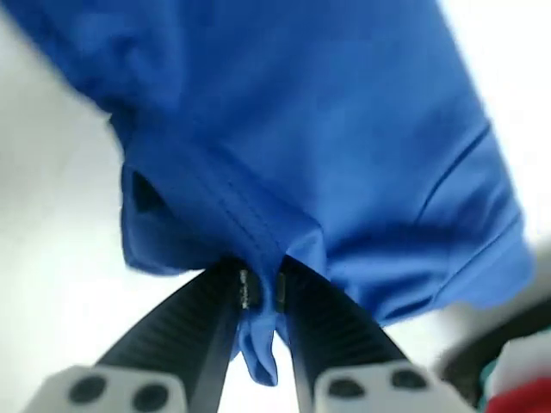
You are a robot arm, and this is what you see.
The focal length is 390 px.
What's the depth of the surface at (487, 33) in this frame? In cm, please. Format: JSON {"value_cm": 16.8}
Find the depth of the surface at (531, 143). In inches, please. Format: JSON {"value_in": 7.2}
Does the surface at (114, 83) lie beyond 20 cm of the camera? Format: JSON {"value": false}
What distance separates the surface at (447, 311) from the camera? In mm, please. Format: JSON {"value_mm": 205}
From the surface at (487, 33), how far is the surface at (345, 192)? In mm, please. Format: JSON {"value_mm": 91}
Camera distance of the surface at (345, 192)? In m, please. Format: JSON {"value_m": 0.172}
